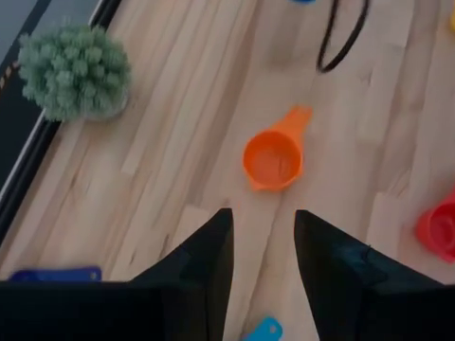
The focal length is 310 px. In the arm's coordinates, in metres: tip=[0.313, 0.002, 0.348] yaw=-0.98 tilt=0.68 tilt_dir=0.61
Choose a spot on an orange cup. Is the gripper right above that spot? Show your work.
Orange cup: at (272, 160)
Going straight down, the gripper lands at: (253, 267)
Offset right in the image ≈ 0.031 m
Offset up in the image ≈ 0.159 m
Image right, in the arm's axes = (cos(yaw), sin(yaw)) = (cos(-0.98), sin(-0.98)) = (0.557, -0.830)
Image up, in the arm's axes = (-sin(yaw), cos(yaw)) = (0.830, 0.557)
Move = offset right * image right + offset up * image up = 0.031 * (0.557, -0.830) + 0.159 * (0.830, 0.557) = (0.149, 0.063) m
New position = tip + move = (0.313, 0.002) + (0.149, 0.063) = (0.462, 0.065) m
Distance to move = sqrt(0.149^2 + 0.063^2) = 0.162 m
Lined up (within 0.02 m)? 0.162 >= 0.02, so no
